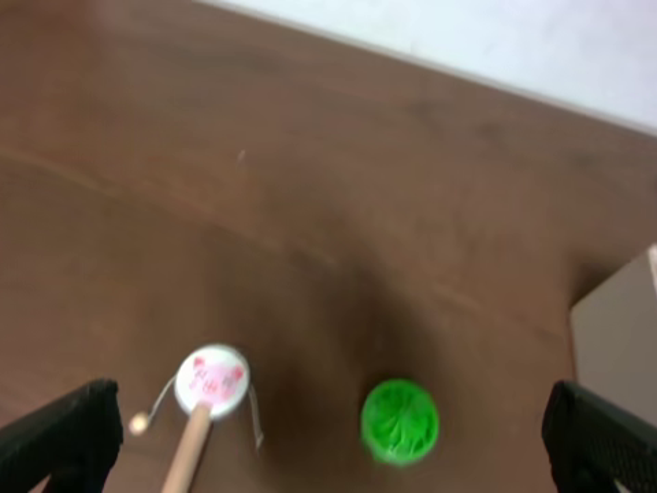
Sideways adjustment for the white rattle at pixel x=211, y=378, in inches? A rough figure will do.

About 3 inches left.

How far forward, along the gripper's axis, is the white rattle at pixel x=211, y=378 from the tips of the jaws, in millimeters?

The white rattle at pixel x=211, y=378 is 168 millimeters ahead.

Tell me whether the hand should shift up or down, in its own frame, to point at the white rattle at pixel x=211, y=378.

It's down in the gripper's frame.

